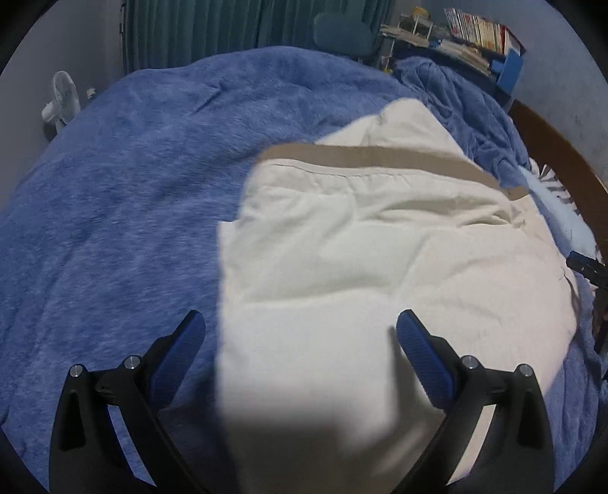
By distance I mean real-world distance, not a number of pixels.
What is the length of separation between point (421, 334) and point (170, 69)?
806 mm

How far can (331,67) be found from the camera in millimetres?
496

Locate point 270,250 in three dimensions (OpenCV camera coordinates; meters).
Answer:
(-0.019, 0.001, 0.135)

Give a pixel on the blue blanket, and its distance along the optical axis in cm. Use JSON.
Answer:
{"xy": [133, 189], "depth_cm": 20.1}

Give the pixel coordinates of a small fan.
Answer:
[63,99]

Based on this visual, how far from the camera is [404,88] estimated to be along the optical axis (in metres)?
0.544

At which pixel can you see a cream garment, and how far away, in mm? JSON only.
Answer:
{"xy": [380, 266], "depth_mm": 129}

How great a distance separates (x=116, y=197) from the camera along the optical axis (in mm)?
191

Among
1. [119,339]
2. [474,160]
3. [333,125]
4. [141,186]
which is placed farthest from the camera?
[474,160]

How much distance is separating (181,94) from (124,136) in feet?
0.570

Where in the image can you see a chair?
(342,34)

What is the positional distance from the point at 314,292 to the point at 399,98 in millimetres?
638

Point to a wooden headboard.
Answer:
[562, 160]

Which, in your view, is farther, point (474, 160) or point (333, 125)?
point (474, 160)

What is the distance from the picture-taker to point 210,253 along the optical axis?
0.655ft

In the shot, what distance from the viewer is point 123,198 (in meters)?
0.193

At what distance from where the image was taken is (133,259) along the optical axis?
168 millimetres

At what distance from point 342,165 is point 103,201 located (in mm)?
248

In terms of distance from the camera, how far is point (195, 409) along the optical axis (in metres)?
0.117

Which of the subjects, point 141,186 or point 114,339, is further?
point 141,186

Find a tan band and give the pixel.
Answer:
[380, 157]

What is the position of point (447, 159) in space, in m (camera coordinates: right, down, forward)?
(0.138, -0.085, 0.181)

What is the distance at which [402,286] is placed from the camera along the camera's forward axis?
0.406ft
